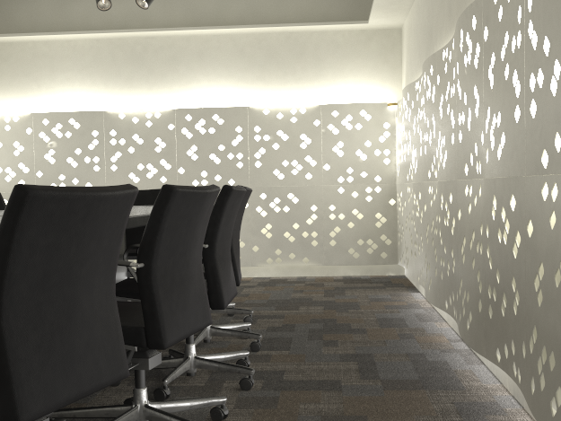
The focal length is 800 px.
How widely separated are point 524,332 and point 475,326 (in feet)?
2.34

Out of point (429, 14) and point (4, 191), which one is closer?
point (429, 14)

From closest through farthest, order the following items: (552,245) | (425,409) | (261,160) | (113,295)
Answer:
(113,295) → (552,245) → (425,409) → (261,160)

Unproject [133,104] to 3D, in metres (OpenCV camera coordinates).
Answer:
(-1.23, -0.89, 6.68)

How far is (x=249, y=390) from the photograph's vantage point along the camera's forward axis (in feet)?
9.52

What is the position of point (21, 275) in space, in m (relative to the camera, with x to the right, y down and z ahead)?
(-0.48, 0.12, 1.47)

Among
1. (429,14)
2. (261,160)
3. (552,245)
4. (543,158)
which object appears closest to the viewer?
(552,245)

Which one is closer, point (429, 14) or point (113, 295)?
point (113, 295)

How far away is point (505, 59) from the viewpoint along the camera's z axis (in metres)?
2.51

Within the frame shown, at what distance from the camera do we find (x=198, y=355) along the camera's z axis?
10.1 ft

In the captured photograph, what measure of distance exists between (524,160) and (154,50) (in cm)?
486

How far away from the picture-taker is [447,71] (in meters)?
3.77

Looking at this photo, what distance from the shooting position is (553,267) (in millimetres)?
2023

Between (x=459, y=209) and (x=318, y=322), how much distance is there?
4.06 feet

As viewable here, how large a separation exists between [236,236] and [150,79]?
134 inches

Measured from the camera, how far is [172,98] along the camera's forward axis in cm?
666

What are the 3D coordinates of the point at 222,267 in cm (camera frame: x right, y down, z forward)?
(-21, 21, 289)

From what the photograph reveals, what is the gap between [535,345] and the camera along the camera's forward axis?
2.16 metres

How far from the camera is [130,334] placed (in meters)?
2.15

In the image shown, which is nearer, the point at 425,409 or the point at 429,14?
the point at 425,409

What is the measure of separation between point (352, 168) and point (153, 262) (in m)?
4.45

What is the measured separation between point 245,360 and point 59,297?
173cm

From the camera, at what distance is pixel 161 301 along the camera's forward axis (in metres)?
2.15
